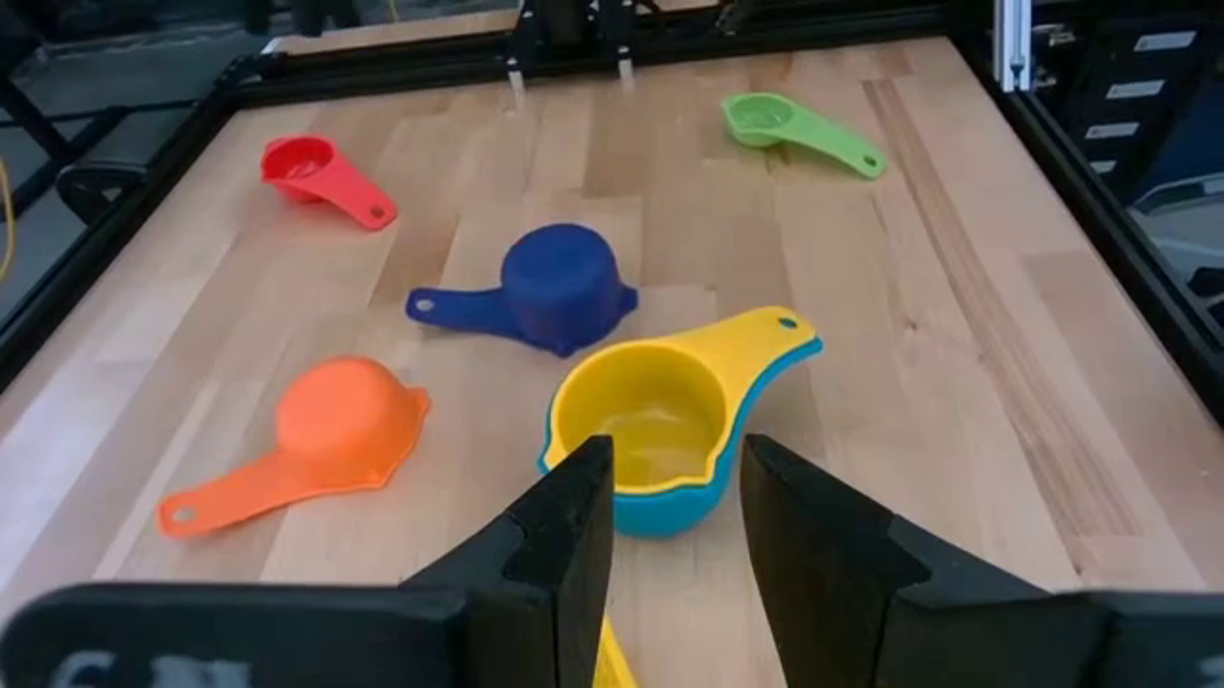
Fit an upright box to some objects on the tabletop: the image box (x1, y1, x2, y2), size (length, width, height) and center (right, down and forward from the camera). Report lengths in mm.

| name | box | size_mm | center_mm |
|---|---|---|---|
| orange measuring cup | [159, 357, 430, 537] | [141, 57, 40] | [-172, 55, 331] |
| dark blue measuring cup | [405, 224, 637, 357] | [143, 59, 47] | [-60, -26, 377] |

